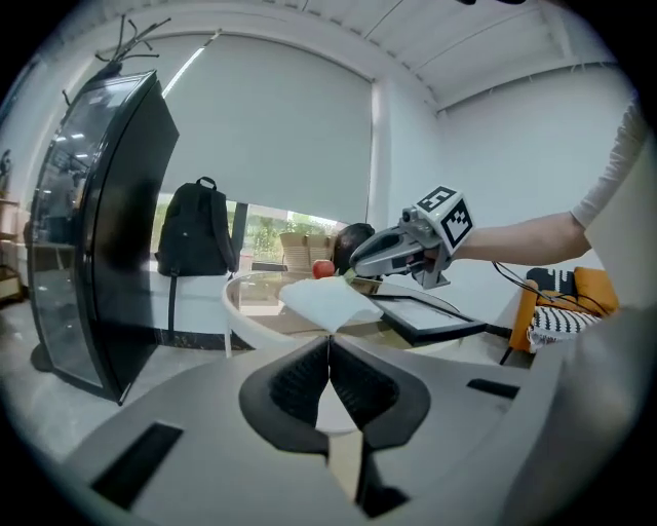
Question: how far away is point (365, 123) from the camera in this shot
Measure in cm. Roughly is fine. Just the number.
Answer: 122

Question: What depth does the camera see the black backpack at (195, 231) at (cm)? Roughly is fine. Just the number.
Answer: 58

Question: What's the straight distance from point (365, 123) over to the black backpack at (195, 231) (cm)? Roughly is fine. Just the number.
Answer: 168

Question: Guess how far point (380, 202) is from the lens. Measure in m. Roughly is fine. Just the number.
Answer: 1.17

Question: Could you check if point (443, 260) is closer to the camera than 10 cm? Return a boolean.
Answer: False

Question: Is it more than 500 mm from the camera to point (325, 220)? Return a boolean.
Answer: True

